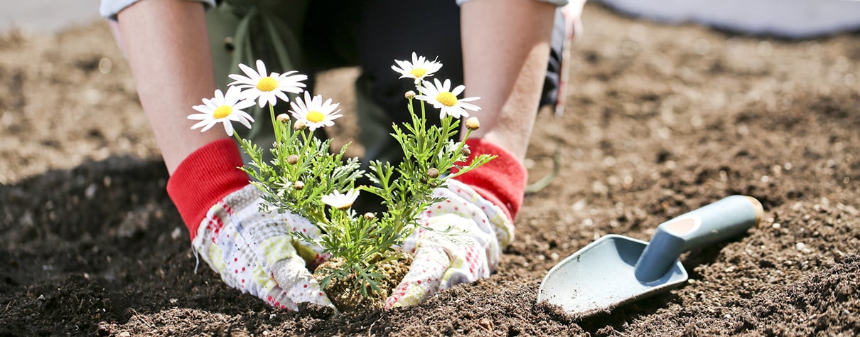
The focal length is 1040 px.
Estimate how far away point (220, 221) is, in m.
0.995
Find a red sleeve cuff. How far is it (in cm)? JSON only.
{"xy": [205, 180], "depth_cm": 100.1}
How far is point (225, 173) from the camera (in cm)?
100.5
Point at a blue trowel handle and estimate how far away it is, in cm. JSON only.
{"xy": [696, 233], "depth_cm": 105.3}
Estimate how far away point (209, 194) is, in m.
0.999
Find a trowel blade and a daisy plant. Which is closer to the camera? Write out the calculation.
Trowel blade: at (603, 278), depth ≈ 104.0 cm
Daisy plant: at (338, 175), depth ≈ 91.1 cm
Comparison: 91.1 < 104.0
Answer: daisy plant
